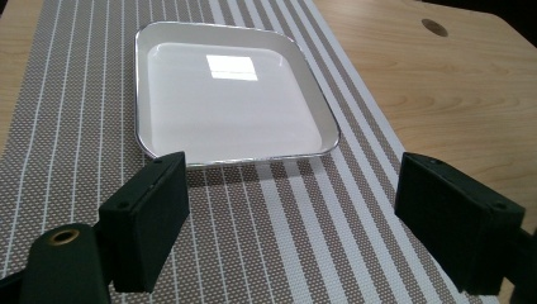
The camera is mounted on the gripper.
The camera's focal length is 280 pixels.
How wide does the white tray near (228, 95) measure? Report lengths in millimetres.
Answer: About 152 millimetres.
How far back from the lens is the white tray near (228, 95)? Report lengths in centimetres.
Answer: Estimated at 23.5 centimetres.
